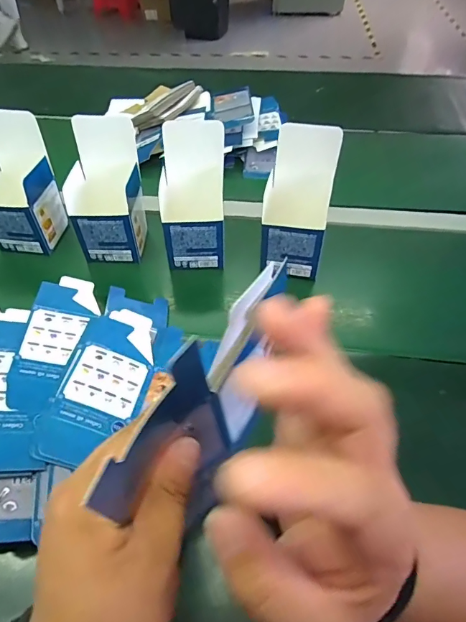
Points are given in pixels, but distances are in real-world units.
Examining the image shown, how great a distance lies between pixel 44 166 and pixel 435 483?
2.139 feet

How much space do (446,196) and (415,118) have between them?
0.250 metres

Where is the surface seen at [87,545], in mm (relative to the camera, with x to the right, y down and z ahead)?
(-66, 107, 186)

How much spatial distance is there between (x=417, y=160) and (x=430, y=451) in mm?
587

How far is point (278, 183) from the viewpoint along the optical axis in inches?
21.11

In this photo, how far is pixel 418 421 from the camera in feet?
1.588

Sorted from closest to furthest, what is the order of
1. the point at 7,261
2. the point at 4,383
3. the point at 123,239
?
the point at 4,383
the point at 123,239
the point at 7,261

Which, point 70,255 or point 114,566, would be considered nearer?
point 114,566

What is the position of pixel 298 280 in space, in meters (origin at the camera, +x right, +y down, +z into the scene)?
(0.094, -0.045, 0.581)

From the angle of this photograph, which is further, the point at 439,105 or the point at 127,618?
the point at 439,105

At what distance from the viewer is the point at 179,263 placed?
579 mm

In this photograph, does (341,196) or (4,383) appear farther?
(341,196)

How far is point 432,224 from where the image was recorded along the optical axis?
2.493 feet

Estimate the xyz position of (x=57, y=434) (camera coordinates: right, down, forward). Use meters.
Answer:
(-0.170, 0.118, 0.388)

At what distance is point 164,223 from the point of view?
0.526 meters

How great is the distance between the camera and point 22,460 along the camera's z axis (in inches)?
14.48

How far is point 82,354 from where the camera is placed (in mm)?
435

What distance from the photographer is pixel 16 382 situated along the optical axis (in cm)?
40.4

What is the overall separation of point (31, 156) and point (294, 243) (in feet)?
1.304

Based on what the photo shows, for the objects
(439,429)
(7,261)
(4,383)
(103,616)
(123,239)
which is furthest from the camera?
(7,261)

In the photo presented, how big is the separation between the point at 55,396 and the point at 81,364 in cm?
4.1

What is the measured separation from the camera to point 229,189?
2.511 ft

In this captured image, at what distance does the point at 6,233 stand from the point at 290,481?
602mm
